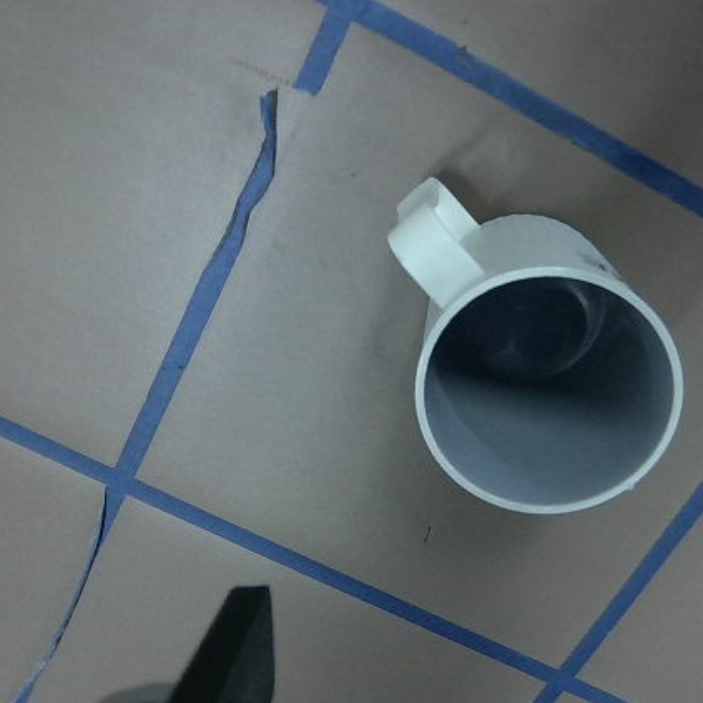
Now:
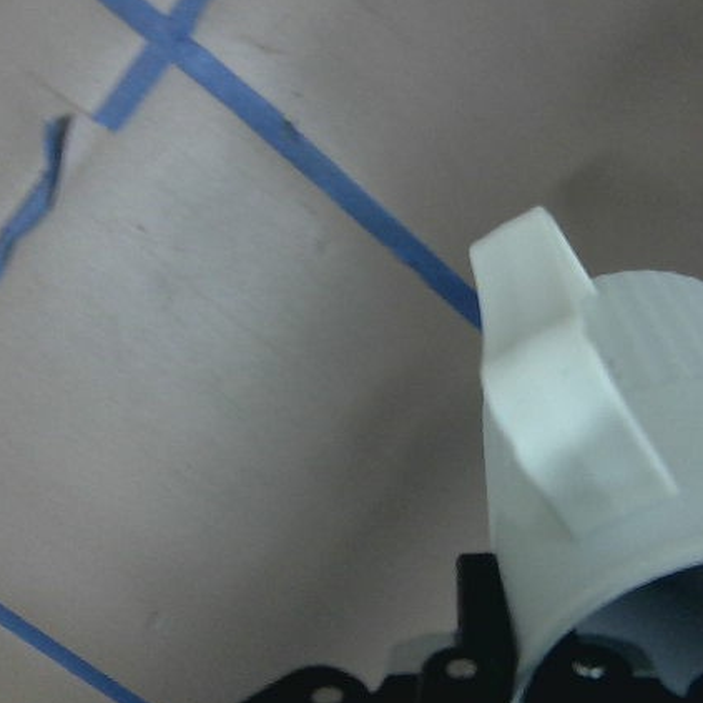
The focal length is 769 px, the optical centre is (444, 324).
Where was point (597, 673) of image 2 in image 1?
on the gripper
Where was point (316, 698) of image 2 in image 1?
on the gripper
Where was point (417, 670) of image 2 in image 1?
on the gripper
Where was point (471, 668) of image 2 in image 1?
on the gripper
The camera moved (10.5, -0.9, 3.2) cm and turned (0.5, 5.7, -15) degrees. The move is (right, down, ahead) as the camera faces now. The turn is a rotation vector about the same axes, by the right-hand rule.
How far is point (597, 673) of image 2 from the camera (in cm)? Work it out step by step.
Same point in image 1: it moves with the camera, so can't triangulate
Depth by eye ≈ 11.1 cm
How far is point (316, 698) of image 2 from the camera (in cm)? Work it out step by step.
Same point in image 1: it moves with the camera, so can't triangulate
Depth by eye ≈ 10.4 cm
